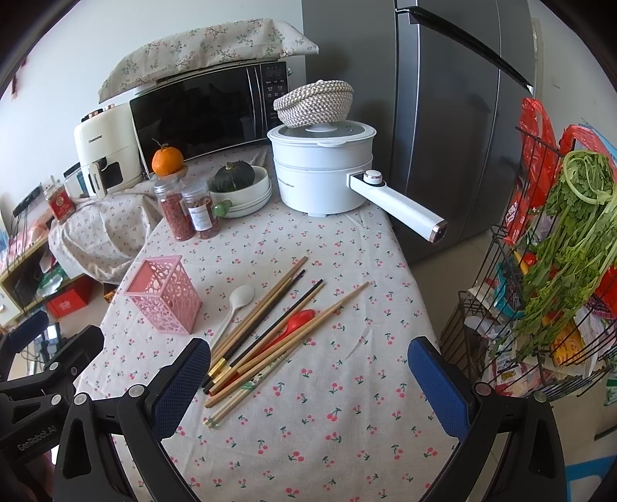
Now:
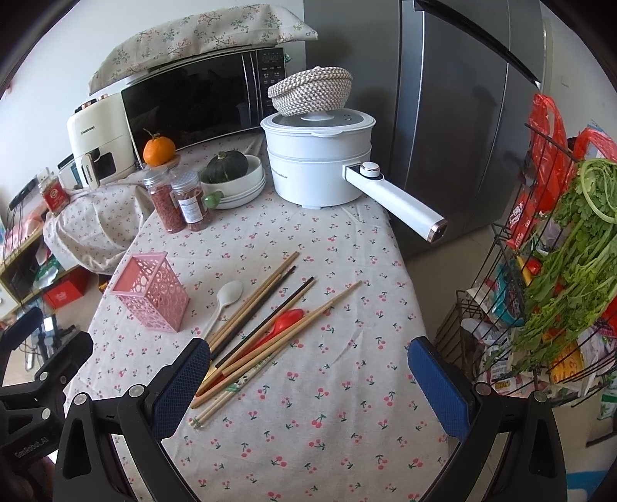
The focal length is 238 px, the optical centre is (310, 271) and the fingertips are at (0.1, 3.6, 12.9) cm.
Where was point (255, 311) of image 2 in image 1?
[267, 313]
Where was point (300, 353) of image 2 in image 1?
[313, 350]
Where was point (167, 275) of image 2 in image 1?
[181, 278]
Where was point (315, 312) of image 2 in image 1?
[325, 311]
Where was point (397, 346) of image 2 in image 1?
[405, 341]
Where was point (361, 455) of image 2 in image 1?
[377, 446]
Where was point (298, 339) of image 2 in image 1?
[311, 337]
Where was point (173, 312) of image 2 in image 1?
[186, 315]
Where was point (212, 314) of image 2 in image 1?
[225, 316]
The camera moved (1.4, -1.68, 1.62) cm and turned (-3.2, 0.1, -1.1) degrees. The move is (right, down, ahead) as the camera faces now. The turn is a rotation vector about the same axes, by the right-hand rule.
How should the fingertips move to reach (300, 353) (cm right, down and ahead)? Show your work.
In image 1: (313, 350)
Lens distortion: small
Corrected for the turn = (313, 350) rotated by (3.2, -0.1, 1.1) degrees = (311, 336)
Parallax in y = 336 - 353 = -17 px
Pixels from centre = 336 - 271 = 65 px
Depth = (focal length * move down - pixels from centre * move ahead) / parallax = (238 * (-1.68) - 65 * 1.62) / (-17) = (-399.84 - 105.3) / (-17) = -505.14 / (-17) = 29.7 cm
Right of the camera ≈ -1.3 cm
Down from the camera ≈ 10.6 cm
Offset = (right, down, depth) - fingertips = (-1.3, 10.6, 29.7) - (0.1, 3.6, 12.9) = (-1.4, 7.0, 16.8) cm
Between the fingers? no
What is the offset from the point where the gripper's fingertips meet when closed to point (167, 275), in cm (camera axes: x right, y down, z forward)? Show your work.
In image 1: (181, 278)
Lens distortion: too large to triangulate
Depth by eye ≈ 29.0 cm
Right of the camera ≈ -20.0 cm
Down from the camera ≈ 0.5 cm
Offset = (right, down, depth) - fingertips = (-20.0, 0.5, 29.0) - (0.1, 3.6, 12.9) = (-20.1, -3.1, 16.1) cm
Between the fingers? no
